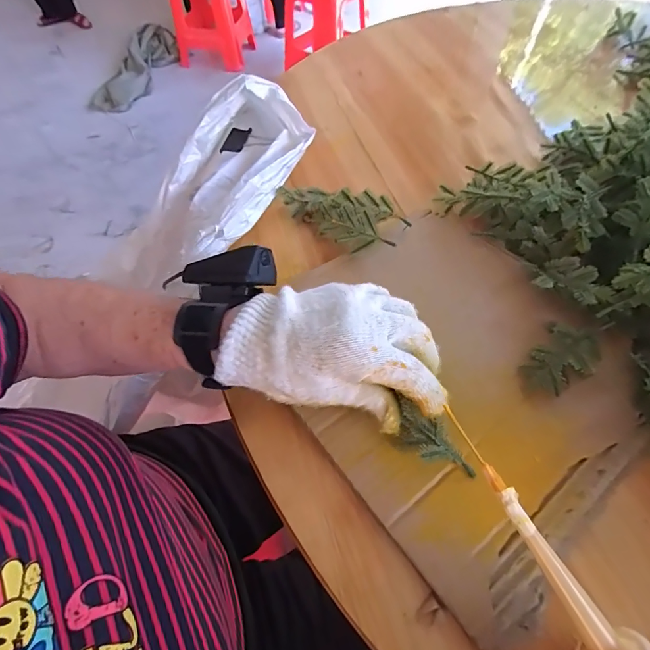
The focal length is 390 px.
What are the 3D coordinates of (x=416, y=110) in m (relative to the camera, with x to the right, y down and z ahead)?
(0.124, -0.289, 0.530)

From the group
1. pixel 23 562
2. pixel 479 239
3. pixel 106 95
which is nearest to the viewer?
pixel 23 562

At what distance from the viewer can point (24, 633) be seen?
168 mm

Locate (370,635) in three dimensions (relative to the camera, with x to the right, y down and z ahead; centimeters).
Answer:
(2.6, 17.8, 22.6)

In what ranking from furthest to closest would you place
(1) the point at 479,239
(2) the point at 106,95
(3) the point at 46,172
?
(2) the point at 106,95, (3) the point at 46,172, (1) the point at 479,239

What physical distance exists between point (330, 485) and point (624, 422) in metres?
0.220

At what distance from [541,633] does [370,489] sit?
4.77 inches

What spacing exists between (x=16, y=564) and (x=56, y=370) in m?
0.162

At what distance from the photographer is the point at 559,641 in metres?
0.224

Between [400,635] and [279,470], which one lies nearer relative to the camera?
[400,635]

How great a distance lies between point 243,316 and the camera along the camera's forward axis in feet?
0.820

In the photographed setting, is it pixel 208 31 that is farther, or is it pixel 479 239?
pixel 208 31

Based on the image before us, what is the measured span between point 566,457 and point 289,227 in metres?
0.324

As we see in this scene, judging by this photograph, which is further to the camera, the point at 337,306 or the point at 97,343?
the point at 97,343

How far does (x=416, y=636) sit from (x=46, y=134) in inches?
89.36

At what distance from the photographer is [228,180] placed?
0.442 m

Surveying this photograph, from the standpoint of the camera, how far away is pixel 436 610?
0.232 meters

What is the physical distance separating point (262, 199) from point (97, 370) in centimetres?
22.3

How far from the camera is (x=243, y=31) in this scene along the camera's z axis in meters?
2.202

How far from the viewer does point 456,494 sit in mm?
261

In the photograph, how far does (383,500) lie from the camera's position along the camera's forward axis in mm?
259

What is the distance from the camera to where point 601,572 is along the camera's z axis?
243mm

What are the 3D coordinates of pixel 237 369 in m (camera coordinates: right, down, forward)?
(-0.055, 0.028, 0.247)
